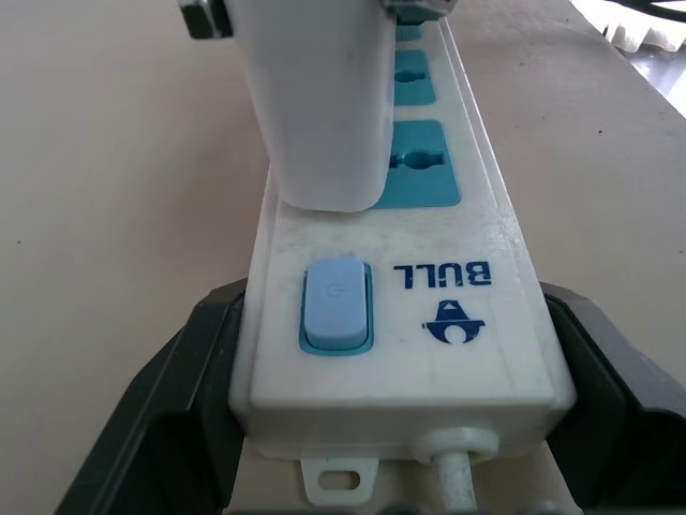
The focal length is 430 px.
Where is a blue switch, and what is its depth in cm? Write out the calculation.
Pixel: (337, 305)
Edges: (304, 304), (367, 304)
Span in pixels = 367 − 304 = 63 px
Physical span ≈ 1.1 cm
Distance = focal length × physical span ÷ span in pixels = 430 × 1.1 ÷ 63 = 7.5 cm
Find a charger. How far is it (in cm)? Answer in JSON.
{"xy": [322, 98], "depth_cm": 6.7}
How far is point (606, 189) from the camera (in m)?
0.142
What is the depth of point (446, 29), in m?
0.151
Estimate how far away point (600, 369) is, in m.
0.064
